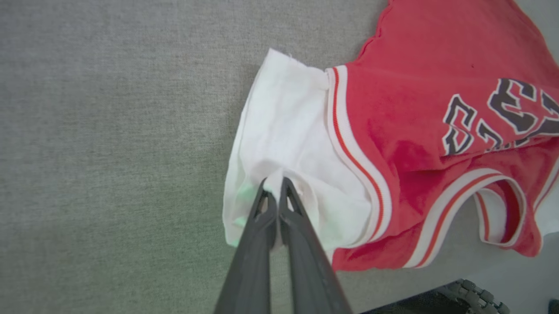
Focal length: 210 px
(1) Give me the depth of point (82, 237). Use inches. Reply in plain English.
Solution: From where the picture was taken, point (82, 237) is about 5.0 in away.
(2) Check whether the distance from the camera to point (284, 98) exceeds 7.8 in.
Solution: No
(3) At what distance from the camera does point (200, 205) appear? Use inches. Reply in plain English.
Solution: The z-distance from the camera to point (200, 205) is 5.6 in.
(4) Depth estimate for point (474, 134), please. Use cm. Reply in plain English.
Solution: Measured from the camera, point (474, 134) is 18.6 cm away.
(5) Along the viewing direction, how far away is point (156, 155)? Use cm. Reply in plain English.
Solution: Point (156, 155) is at a depth of 13.9 cm.
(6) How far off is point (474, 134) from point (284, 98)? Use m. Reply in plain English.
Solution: The distance from point (284, 98) to point (474, 134) is 0.177 m.
